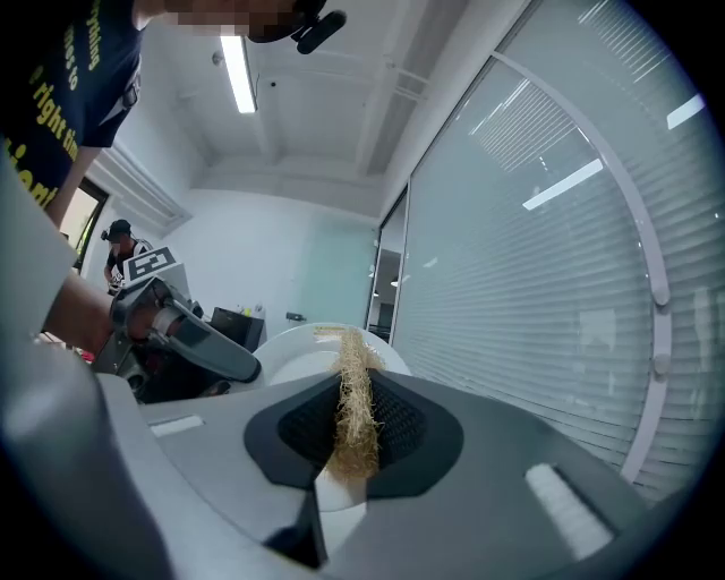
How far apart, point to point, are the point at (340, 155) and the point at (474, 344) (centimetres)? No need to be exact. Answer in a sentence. The segment joining the point at (340, 155) and the point at (474, 344) has a length of 303 centimetres.
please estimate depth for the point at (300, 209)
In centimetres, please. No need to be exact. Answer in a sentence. The z-distance from the camera to the point at (300, 209) is 210 centimetres.
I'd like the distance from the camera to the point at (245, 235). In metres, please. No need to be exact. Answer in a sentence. The camera is separated from the point at (245, 235) by 1.90 metres.
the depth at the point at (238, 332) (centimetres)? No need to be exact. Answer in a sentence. The point at (238, 332) appears at a camera distance of 142 centimetres.
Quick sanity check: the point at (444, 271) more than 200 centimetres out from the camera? no
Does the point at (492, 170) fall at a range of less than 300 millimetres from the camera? no
